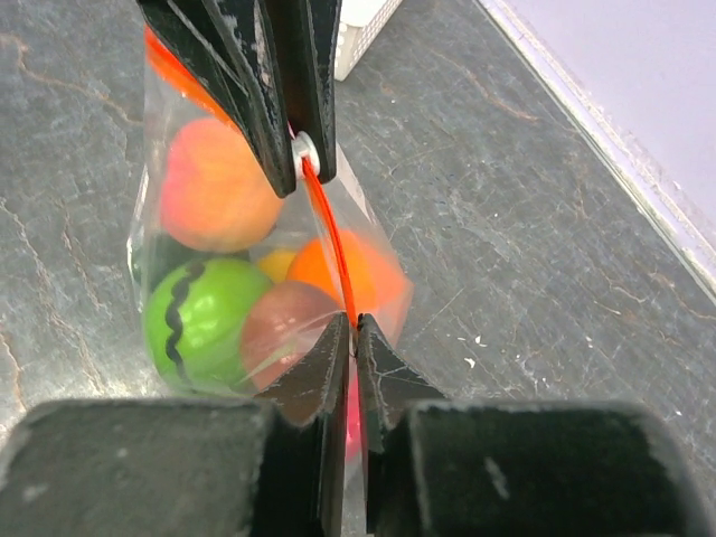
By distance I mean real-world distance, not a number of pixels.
Going straight from the point at (479, 290) to the point at (200, 50) covers 35.5 cm.
Of the point at (688, 125) and the point at (151, 189), the one with the larger depth is the point at (688, 125).
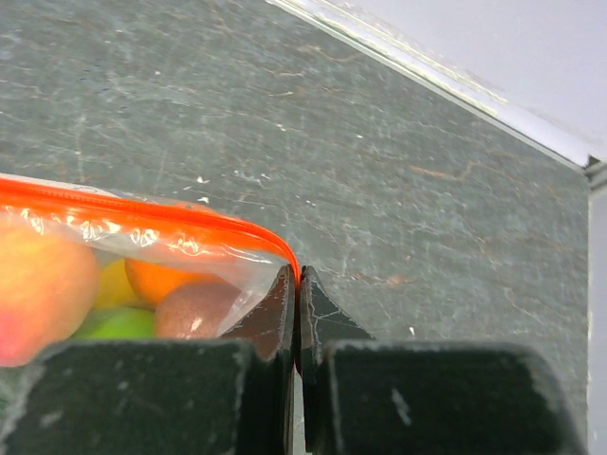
Going straight from the point at (170, 191) to the point at (196, 180) covers 3.1 cm.
Of the point at (597, 207) and the point at (170, 191), the one with the larger depth is the point at (597, 207).
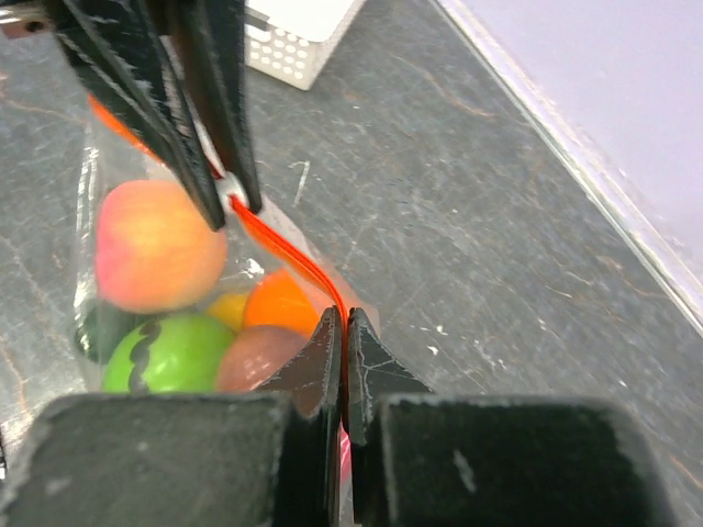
Going straight from the point at (261, 45) to the point at (301, 85) covers 6.5 cm.
Of the point at (443, 240) and the point at (598, 63), the one with the larger depth is the point at (598, 63).
